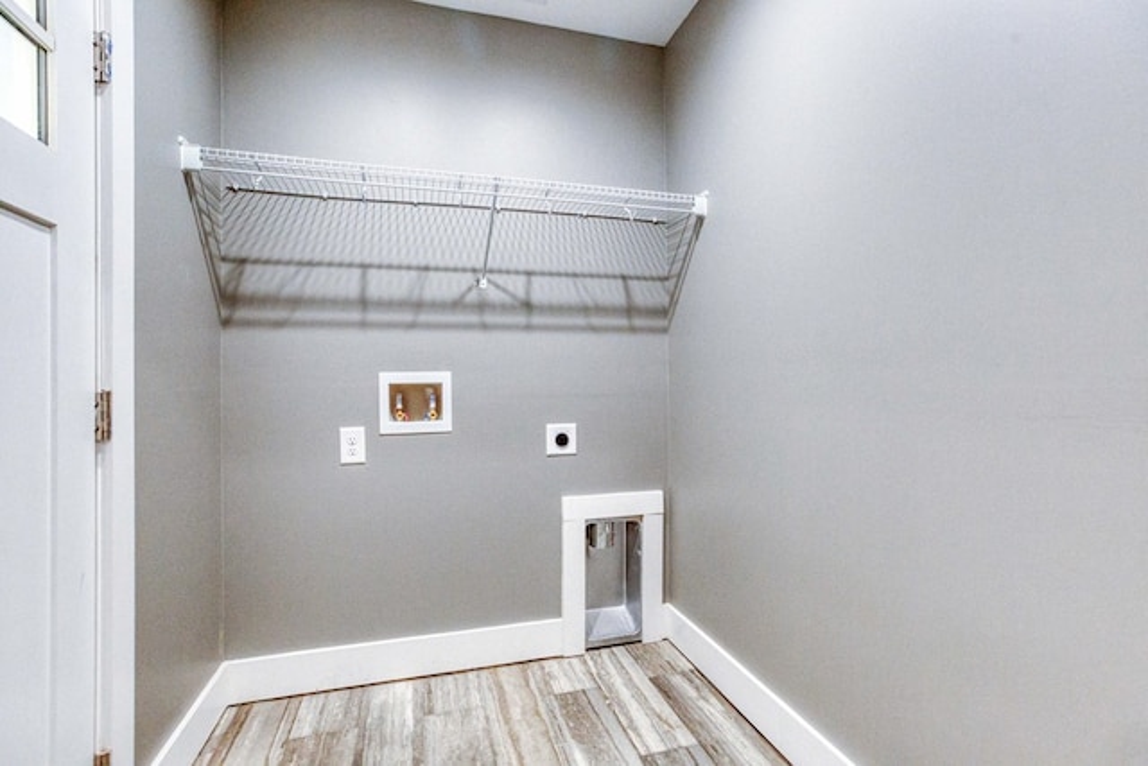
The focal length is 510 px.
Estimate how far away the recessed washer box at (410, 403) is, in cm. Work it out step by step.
Endpoints: (378, 403), (452, 403)
True size ≈ 28.5 cm
Apparent size = 452 - 378 = 74 px
Distance = focal length * true size / apparent size = 510 * 28.5 / 74 = 196.4 cm
